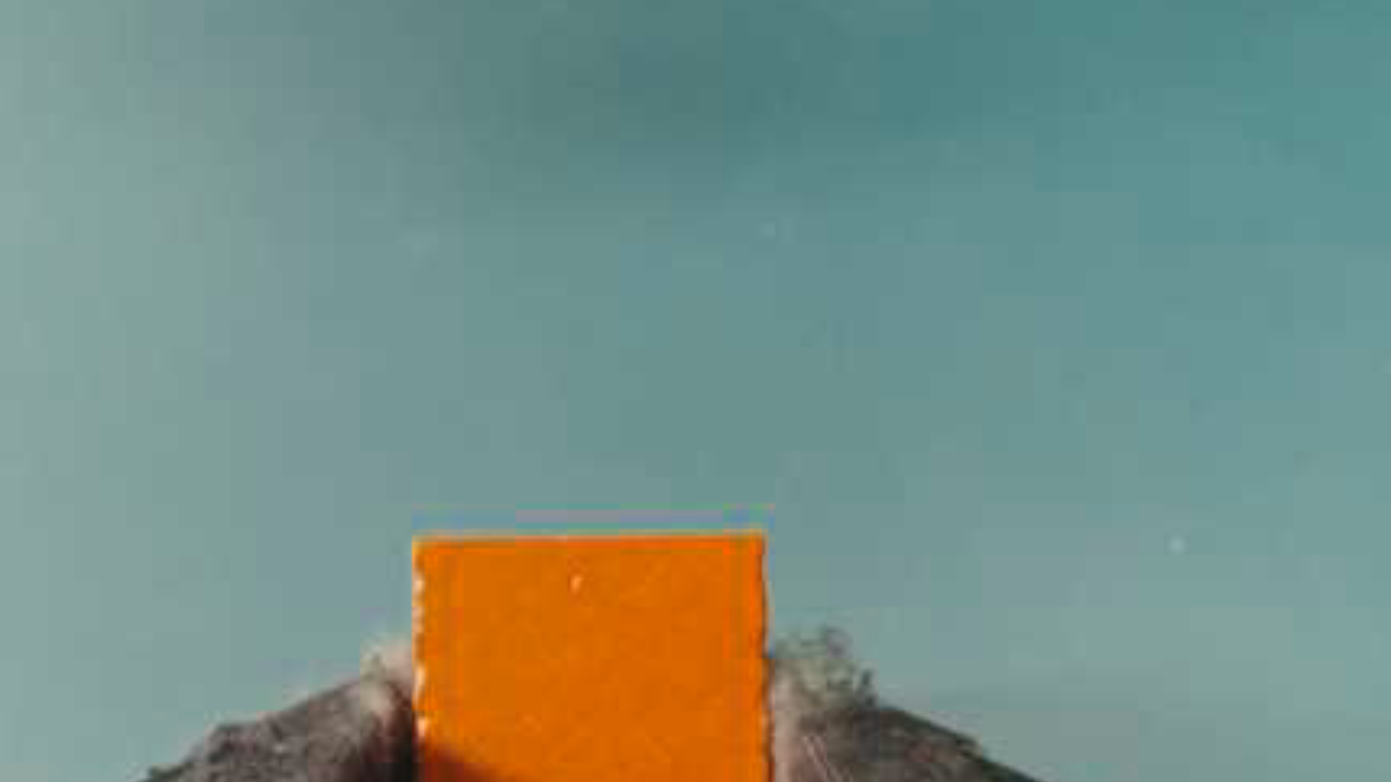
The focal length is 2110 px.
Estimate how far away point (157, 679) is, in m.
0.325
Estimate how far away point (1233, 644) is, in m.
0.322
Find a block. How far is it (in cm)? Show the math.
Pixel: (594, 721)
Edges: (416, 710), (763, 704)
Span in pixels = sqrt((763 - 416)**2 + (710 - 704)**2) = 347 px
Actual span ~ 2.5 cm
Distance from the camera = focal length * actual span / span in pixels = 2110 * 2.5 / 347 = 15.2 cm
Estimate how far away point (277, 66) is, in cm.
32.2
